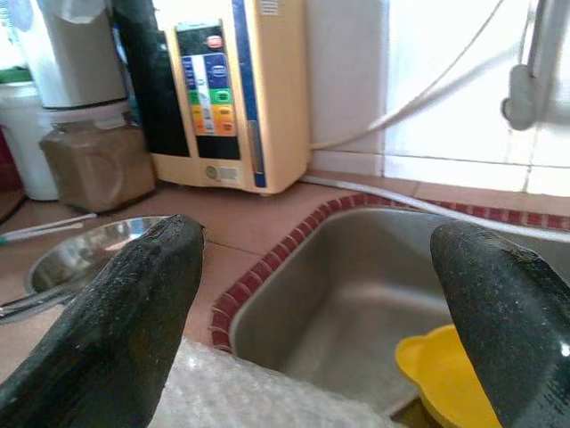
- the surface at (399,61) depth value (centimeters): 48.9
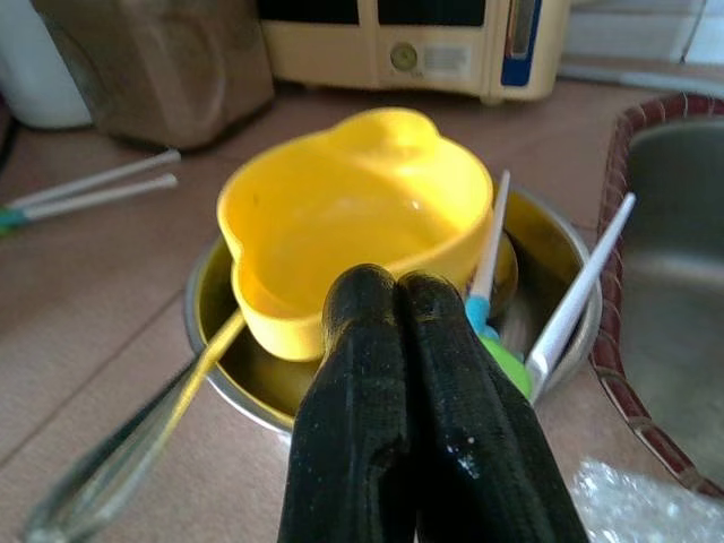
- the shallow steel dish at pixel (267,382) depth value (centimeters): 17.8
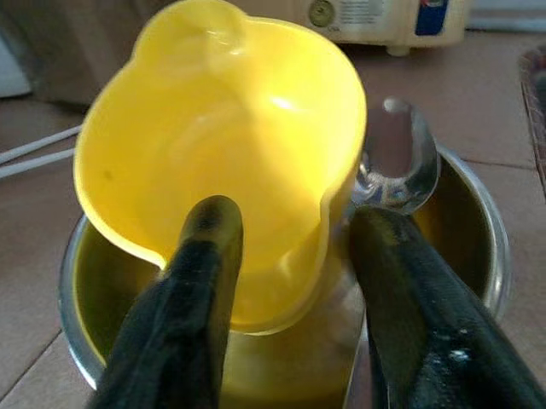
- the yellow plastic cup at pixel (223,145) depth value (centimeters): 17.4
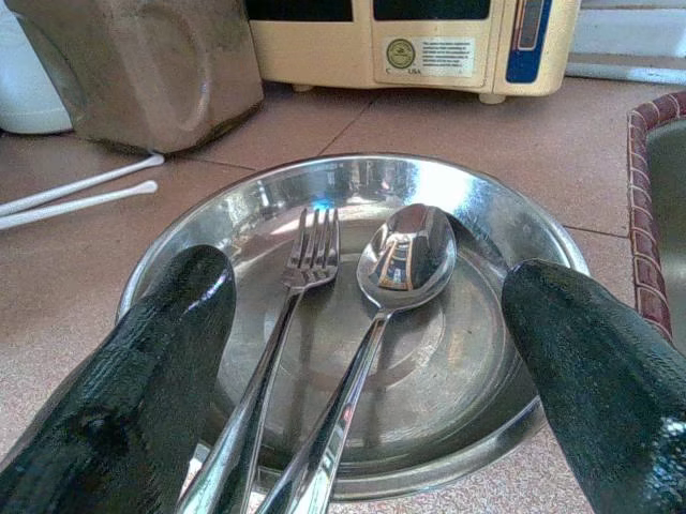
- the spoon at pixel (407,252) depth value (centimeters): 18.6
